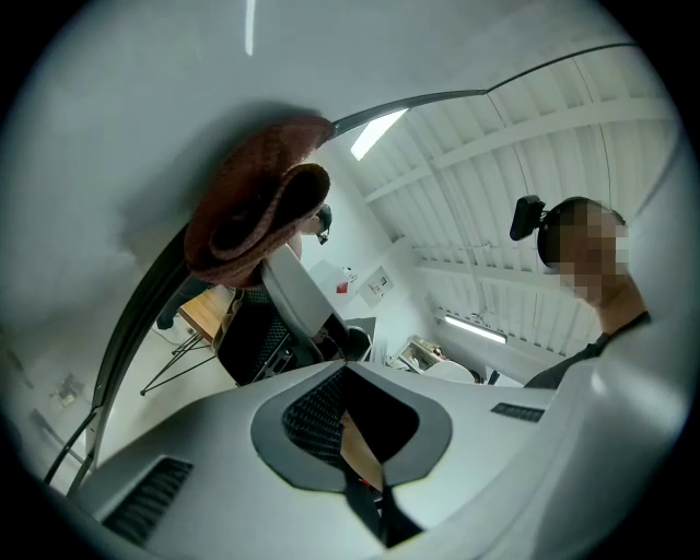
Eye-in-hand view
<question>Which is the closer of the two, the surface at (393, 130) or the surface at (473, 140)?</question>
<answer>surface at (473, 140)</answer>
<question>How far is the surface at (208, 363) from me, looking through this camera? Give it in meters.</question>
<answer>1.0</answer>
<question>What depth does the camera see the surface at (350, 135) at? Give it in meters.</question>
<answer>2.0</answer>
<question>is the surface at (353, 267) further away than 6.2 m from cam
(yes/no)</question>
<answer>No.</answer>
